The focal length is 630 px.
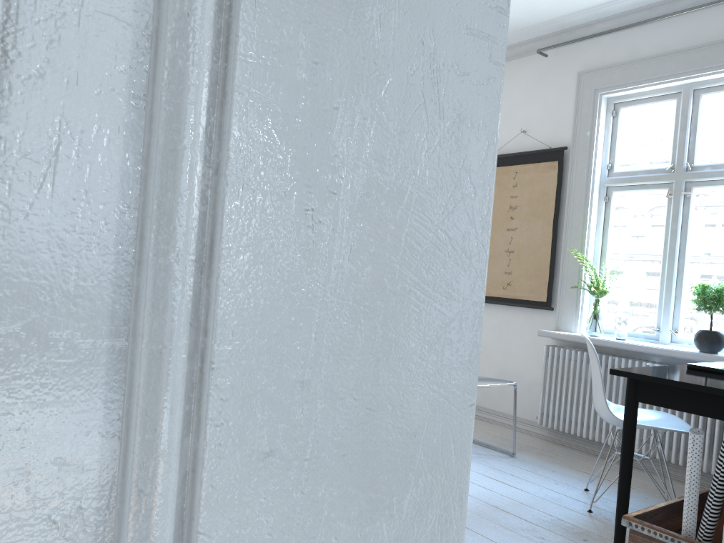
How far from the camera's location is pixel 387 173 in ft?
0.75

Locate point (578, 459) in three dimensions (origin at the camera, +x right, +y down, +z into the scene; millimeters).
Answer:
(1334, 1160, 3878)

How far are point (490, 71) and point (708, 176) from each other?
4.03 m

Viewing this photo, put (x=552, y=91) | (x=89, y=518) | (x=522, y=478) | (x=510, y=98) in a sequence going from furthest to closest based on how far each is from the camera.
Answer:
1. (x=510, y=98)
2. (x=552, y=91)
3. (x=522, y=478)
4. (x=89, y=518)

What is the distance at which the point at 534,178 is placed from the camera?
4.57 m

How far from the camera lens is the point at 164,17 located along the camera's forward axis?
0.18m

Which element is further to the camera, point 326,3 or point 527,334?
point 527,334

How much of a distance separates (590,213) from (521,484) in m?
1.91

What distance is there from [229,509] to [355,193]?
0.36 ft

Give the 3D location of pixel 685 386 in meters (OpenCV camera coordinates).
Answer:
(1.09, 0.39, 2.12)

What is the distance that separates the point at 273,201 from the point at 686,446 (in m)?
3.95

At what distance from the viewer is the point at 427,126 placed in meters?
0.24

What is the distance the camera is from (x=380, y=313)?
23 cm

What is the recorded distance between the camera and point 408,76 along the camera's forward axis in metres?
0.23

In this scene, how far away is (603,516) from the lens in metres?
2.92

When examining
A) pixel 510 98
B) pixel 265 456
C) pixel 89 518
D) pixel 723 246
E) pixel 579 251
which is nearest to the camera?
pixel 89 518

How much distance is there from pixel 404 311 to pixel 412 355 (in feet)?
0.06

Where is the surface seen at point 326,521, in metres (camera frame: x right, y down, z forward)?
(-0.01, 0.09, 0.22)

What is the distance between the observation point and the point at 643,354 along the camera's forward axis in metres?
3.89

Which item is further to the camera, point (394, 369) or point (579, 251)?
point (579, 251)

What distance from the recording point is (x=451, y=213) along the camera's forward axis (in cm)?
25

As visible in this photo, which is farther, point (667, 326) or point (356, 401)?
point (667, 326)

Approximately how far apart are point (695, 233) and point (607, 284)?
0.64 metres
